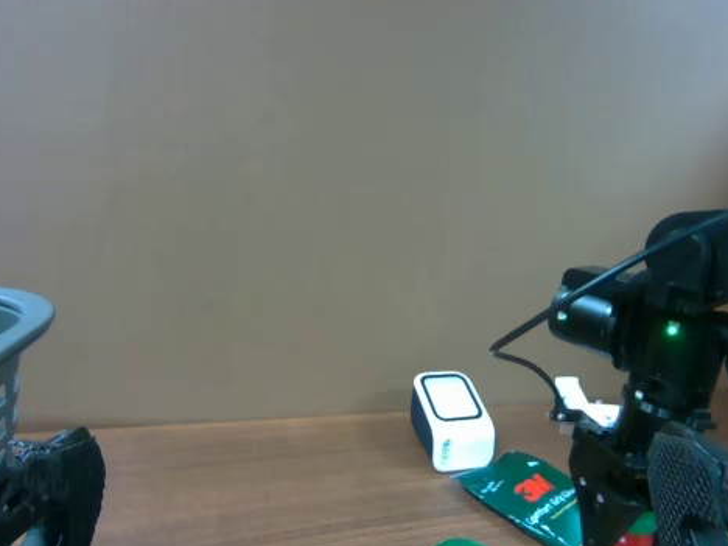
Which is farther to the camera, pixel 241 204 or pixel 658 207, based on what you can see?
pixel 658 207

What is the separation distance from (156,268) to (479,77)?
0.492m

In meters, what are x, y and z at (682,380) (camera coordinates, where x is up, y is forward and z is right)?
(-0.075, 0.340, 0.223)

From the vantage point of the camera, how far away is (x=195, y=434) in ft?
2.285

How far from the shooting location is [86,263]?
0.633m

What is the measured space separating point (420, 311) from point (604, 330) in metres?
0.384

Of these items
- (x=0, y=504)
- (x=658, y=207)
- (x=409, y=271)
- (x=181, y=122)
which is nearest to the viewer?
(x=0, y=504)

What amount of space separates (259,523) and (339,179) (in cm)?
42.0

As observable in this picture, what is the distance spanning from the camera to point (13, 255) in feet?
2.014

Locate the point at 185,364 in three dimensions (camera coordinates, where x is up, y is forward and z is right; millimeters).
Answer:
(-125, 697, -241)

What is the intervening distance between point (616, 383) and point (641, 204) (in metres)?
0.322

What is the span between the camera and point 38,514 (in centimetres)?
7.4

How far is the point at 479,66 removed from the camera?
0.667 metres

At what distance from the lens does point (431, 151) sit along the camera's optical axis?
0.686 m

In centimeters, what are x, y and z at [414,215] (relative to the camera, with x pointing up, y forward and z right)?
(8.1, 70.8, 7.2)

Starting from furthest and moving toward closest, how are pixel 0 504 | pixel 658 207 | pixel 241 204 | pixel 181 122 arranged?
pixel 658 207 → pixel 241 204 → pixel 181 122 → pixel 0 504

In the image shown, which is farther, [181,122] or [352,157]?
[352,157]

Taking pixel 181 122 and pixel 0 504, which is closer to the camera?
pixel 0 504

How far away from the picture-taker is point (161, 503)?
0.567 meters

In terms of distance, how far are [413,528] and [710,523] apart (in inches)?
21.44

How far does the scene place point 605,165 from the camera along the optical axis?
0.751 metres

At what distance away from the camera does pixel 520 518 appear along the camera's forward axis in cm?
55.6

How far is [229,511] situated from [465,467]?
29.6cm
